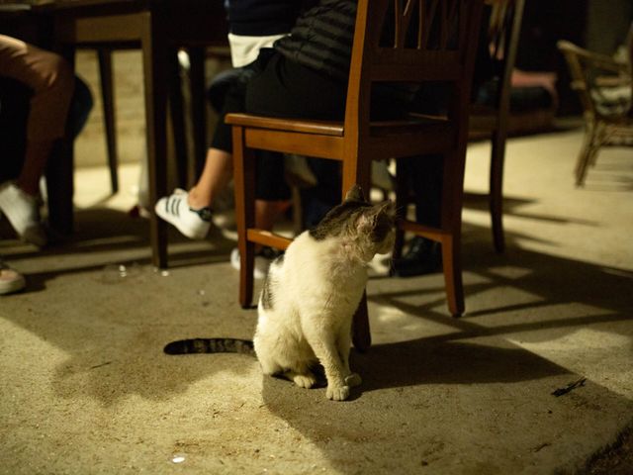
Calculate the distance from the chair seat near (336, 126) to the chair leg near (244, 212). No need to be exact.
0.4m.
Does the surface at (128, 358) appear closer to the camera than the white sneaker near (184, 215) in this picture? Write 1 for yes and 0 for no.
1
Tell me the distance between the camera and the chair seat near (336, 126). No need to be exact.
2.2m.
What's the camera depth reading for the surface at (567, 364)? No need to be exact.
2.2m.
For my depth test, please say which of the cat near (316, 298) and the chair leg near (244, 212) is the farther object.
The chair leg.
